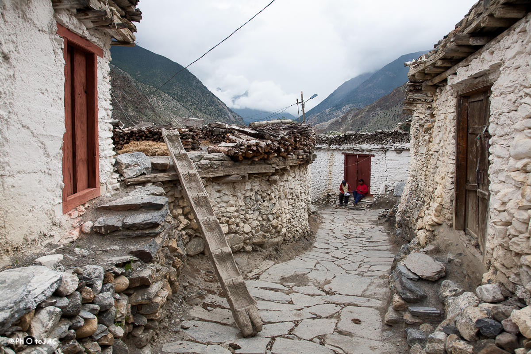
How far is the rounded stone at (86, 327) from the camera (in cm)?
207.6
